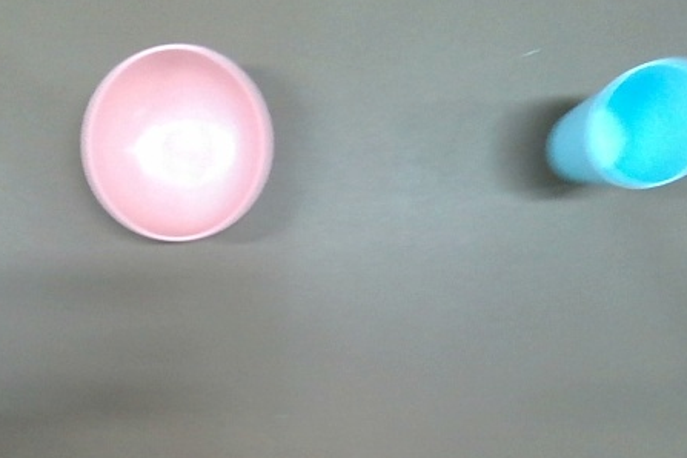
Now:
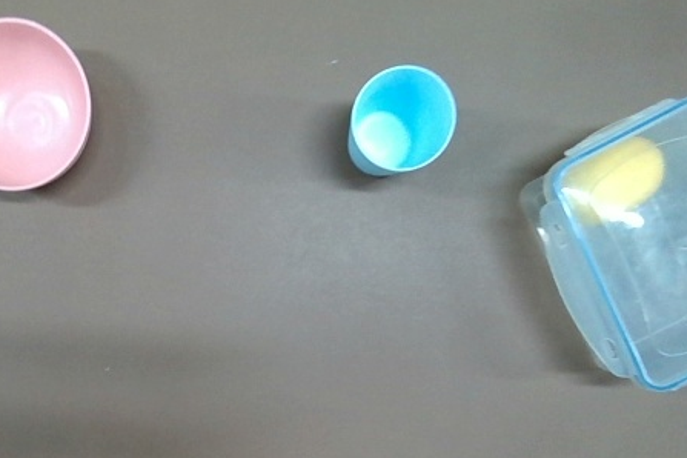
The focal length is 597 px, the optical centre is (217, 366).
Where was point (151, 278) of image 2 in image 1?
[326, 316]
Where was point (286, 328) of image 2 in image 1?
[479, 358]
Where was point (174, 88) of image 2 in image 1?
[344, 101]
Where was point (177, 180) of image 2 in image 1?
[352, 206]
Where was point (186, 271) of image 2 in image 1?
[366, 305]
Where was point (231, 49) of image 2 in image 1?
[409, 51]
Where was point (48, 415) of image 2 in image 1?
out of view
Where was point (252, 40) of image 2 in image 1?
[434, 38]
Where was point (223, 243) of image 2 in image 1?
[406, 271]
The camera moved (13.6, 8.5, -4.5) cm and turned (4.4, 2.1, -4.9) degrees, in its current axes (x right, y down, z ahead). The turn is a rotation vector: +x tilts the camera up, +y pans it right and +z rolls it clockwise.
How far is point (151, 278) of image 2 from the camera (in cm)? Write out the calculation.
Match in image 1: (326, 316)
Lens distortion: small
With the camera's turn undone = (326, 316) rotated by (-4.4, -2.1, 4.9) degrees = (305, 371)
Parallax in x = 305 - 151 = 154 px
Pixels from centre = 305 - 217 = 88 px
Depth = (focal length × move right - pixels from centre × move ahead) / parallax = (597 × 13.6 - 88 × (-4.5)) / 154 = (8119.2 - (-396)) / 154 = 8515.2 / 154 = 55.3 cm
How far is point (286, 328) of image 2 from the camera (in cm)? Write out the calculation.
Match in image 1: (479, 358)
Lens distortion: small
With the camera's turn undone = (479, 358) rotated by (-4.4, -2.1, 4.9) degrees = (452, 425)
Parallax in x = 452 - 286 = 166 px
Pixels from centre = 452 - 217 = 235 px
Depth = (focal length × move right - pixels from centre × move ahead) / parallax = (597 × 13.6 - 235 × (-4.5)) / 166 = (8119.2 - (-1057.5)) / 166 = 9176.7 / 166 = 55.3 cm
